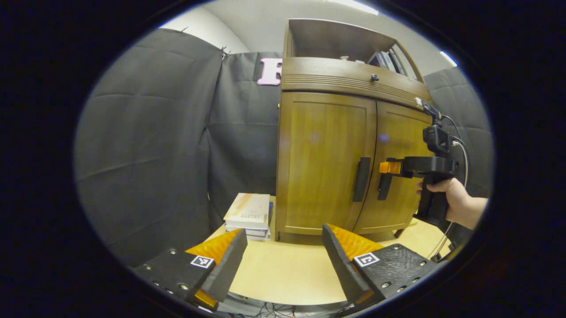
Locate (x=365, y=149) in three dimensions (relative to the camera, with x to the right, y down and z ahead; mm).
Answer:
(249, -42, 370)

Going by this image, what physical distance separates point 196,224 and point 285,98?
0.963 m

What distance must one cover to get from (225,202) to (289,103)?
3.012 ft

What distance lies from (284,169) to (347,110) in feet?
0.911

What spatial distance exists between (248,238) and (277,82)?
1.111m

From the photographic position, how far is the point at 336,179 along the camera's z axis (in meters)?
0.407

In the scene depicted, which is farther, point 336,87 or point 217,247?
point 336,87

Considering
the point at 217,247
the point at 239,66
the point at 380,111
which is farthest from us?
the point at 239,66

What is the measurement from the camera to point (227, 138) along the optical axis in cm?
89.6

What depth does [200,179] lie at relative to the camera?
799 mm

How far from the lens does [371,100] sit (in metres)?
0.333

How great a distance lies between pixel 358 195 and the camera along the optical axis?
1.198ft

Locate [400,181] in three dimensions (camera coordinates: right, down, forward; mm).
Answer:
(411, 78, 356)

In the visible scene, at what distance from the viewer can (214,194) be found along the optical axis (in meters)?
0.948

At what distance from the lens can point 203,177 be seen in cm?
82.2

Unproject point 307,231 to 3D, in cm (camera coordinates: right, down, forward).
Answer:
(9.7, 29.8, 47.0)

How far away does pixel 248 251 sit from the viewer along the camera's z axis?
458mm

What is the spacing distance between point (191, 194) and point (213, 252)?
32.61 inches

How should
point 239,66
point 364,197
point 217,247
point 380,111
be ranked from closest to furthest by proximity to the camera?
point 217,247 < point 380,111 < point 364,197 < point 239,66

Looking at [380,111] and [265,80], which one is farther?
[265,80]

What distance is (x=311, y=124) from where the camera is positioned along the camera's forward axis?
0.386 meters

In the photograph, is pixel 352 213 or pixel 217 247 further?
pixel 352 213
